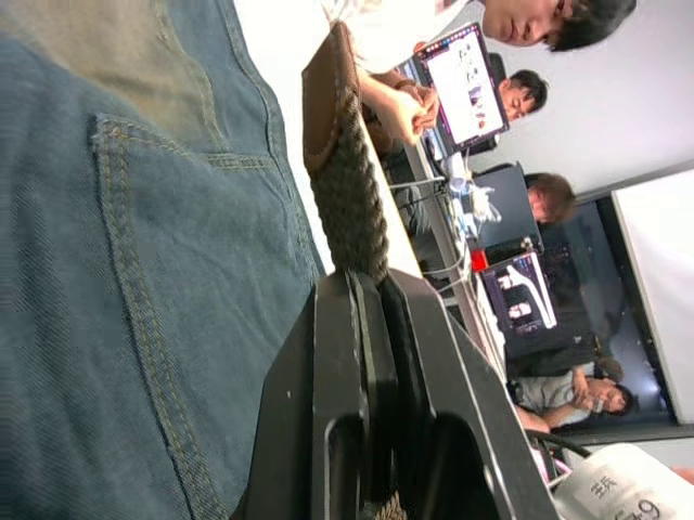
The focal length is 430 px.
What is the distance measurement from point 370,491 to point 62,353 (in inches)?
4.31

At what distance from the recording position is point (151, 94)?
222 millimetres

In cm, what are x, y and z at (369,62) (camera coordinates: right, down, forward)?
(5.0, -41.8, 91.1)

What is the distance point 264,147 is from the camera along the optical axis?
0.311 m

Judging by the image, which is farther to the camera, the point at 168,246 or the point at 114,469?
the point at 168,246

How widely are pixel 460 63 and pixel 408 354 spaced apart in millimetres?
1289

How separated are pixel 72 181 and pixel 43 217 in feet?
0.059

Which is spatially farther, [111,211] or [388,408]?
[111,211]

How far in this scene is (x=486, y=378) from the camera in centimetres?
6.3

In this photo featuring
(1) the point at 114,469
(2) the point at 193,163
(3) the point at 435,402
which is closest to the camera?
(3) the point at 435,402

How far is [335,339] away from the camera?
6.6cm

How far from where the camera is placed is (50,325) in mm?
127

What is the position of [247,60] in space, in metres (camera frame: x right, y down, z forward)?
(-0.079, -0.159, 0.343)

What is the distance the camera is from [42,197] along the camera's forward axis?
0.445ft

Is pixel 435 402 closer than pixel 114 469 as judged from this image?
Yes

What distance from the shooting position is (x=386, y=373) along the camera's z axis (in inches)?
2.52

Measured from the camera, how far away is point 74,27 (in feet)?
0.636

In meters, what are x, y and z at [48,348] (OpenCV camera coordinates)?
(-0.088, 0.027, 0.124)

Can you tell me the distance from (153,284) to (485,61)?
1.237 m

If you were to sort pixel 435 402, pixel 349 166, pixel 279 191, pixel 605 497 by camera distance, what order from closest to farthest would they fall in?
pixel 435 402
pixel 349 166
pixel 605 497
pixel 279 191

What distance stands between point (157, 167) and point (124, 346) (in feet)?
0.259

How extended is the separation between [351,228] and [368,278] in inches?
0.46

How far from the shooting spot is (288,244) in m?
0.289
